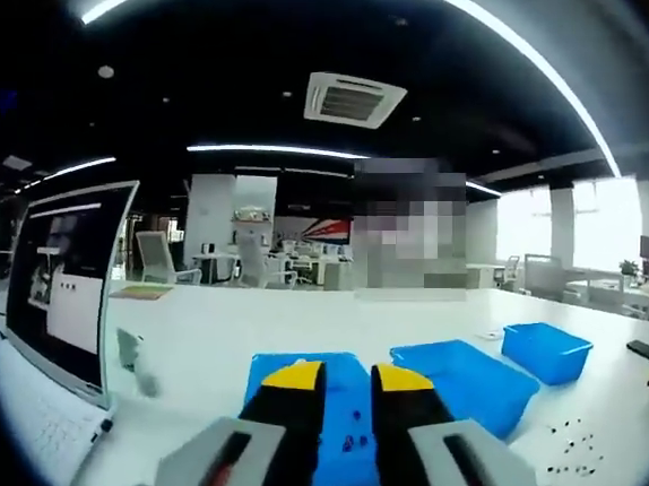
Depth check: which is nearer the camera, the blue bin @ x=342, y=406 or point x=320, y=337?
Answer:
blue bin @ x=342, y=406
Can you estimate how far point x=320, y=337 is from the blue bin @ x=342, y=406 in metres? Leave out the unit.
Answer:
0.229
Give me the depth of point x=380, y=146. In metres, please. Leave out the unit.
Answer:
3.504
From the camera, how far is point x=325, y=147 in metres? Leave out the unit.
Answer:
3.716
From the camera, how far is point x=499, y=294 in metres? Leave out the unit.
Answer:
0.932
depth of point x=486, y=370
In metres, please. Leave out the unit.
Answer:
0.222
Point x=384, y=109 and point x=384, y=417: which of them is farther from the lens?
Answer:
point x=384, y=109
